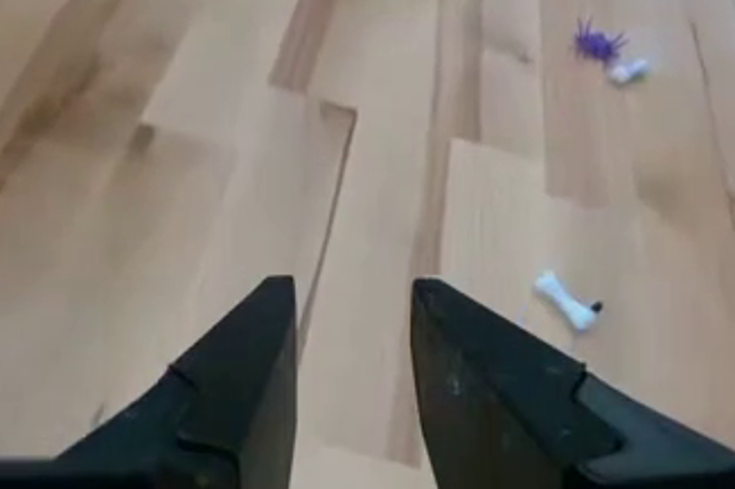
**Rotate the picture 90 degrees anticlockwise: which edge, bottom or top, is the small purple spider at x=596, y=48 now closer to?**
Top

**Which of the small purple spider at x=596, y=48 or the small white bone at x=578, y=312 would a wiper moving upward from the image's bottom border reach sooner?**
The small white bone

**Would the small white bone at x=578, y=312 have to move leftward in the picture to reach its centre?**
Yes

